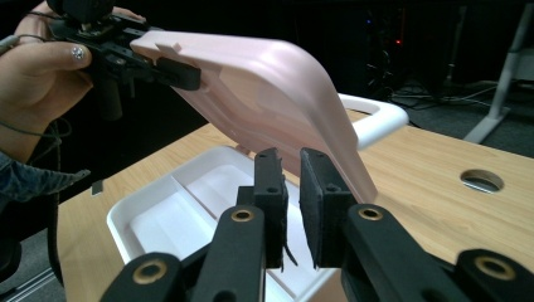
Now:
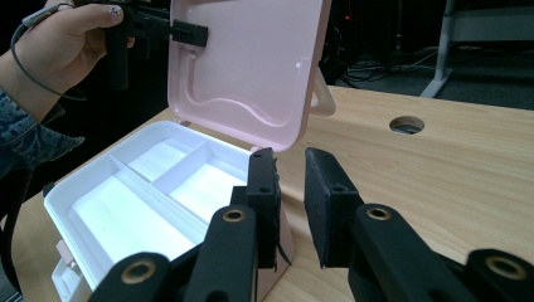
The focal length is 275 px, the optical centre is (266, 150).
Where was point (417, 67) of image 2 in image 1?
[470, 101]
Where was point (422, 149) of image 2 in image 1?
[502, 213]
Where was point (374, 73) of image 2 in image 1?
[420, 102]
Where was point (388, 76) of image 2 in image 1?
[435, 106]
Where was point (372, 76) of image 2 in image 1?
[417, 104]
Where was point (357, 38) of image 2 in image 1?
[405, 63]
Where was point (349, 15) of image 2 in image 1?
[400, 40]
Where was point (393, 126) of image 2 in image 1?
[463, 178]
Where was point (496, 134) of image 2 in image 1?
out of view
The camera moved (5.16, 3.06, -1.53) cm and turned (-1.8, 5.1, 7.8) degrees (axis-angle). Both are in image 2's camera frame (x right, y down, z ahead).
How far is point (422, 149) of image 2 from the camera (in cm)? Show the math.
In image 1: (502, 213)
Lens distortion: small
With the camera's turn undone = (502, 213) rotated by (1.8, -5.1, -7.8) degrees = (467, 171)
Parallax in x = 467 − 422 = 45 px
Pixels from centre = 467 − 266 = 201 px
Depth = (focal length × move right − pixels from centre × move ahead) ÷ parallax = (275 × 5.16 − 201 × (-1.53)) ÷ 45 = (1419 − (-307.53)) ÷ 45 = 1726.53 ÷ 45 = 38.4 cm
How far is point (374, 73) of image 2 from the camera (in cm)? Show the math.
In image 1: (420, 102)
Lens distortion: small
With the camera's turn undone = (420, 102) rotated by (1.8, -5.1, -7.8) degrees = (382, 77)
Parallax in x = 382 − 374 = 8 px, too small to triangulate
Depth by eye ≈ 187.5 cm
